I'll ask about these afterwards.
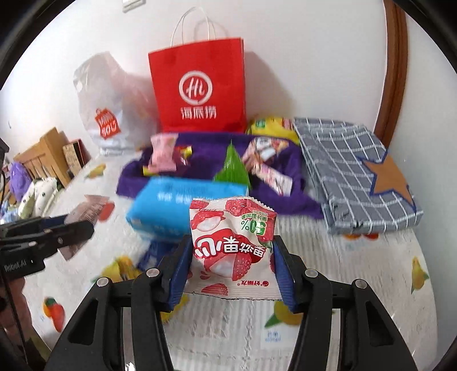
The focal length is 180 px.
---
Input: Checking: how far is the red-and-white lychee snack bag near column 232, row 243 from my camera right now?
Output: It's roughly 98 mm from the lens.
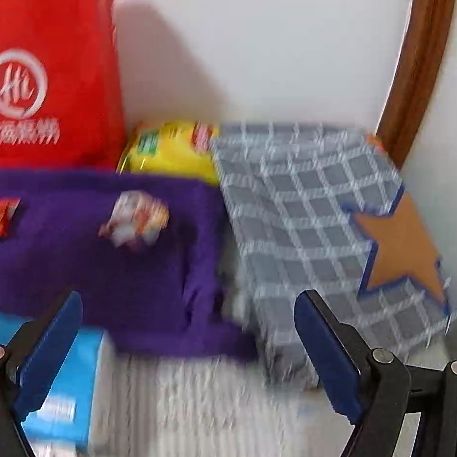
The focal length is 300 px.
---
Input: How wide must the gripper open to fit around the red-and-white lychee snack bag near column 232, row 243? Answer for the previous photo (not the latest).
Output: It's about 47 mm across.
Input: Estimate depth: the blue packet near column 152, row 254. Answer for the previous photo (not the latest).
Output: Maybe 203 mm.
